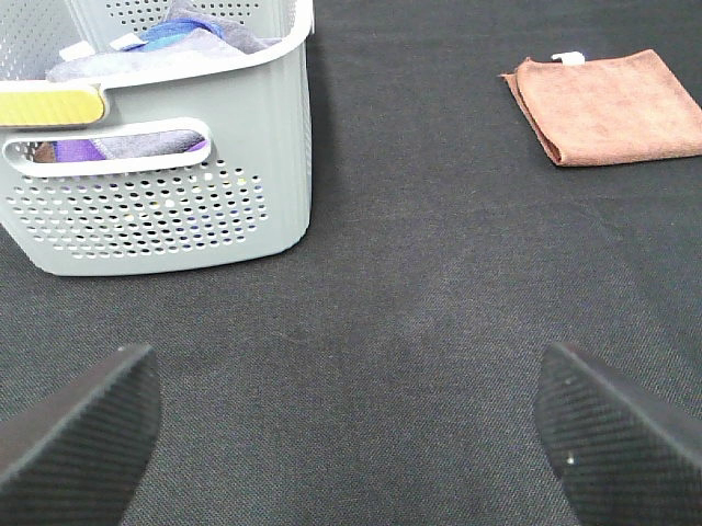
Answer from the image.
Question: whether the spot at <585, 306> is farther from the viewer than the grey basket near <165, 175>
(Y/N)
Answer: Y

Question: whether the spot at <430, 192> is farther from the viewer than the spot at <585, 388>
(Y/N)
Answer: Y

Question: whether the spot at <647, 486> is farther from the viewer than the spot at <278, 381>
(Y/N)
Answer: N

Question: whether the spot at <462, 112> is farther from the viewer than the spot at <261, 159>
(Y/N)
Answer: Y

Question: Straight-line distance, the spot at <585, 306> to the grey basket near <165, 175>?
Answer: 31.1 cm

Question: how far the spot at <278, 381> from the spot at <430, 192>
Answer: 21.6 cm

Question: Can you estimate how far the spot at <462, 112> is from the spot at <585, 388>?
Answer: 49.0 cm

